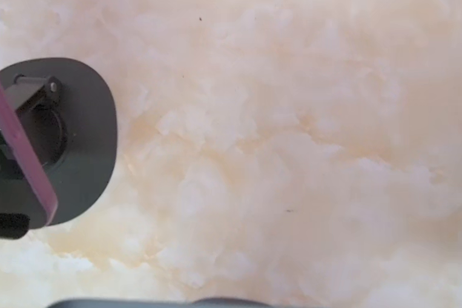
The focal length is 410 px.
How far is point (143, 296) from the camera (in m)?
0.189
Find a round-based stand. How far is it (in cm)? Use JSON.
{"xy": [71, 123], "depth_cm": 20.8}
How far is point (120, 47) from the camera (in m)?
0.215
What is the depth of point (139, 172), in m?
0.201
